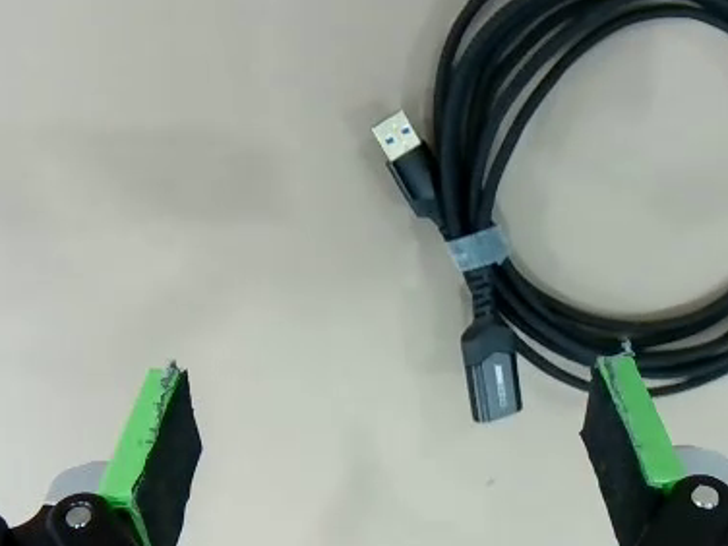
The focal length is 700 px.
Measured in 3D, the distance from the point at (281,446) to the point at (461,512) is 78mm.
Measured in 3D, the distance from the point at (548,47) to the point at (394,521) is 193mm.
The Euclidean distance from the point at (74,45) to the point at (277,20) measures 73mm.
The point at (74,45) has a depth from the camera of 220mm.
The camera sees the point at (548,47) at a depth of 207mm.
The depth of the point at (277,20) is 216mm.
From the viewpoint of this photo, the point at (43,30) is 219mm away.
The point at (281,446) appears at a camera distance of 268mm.
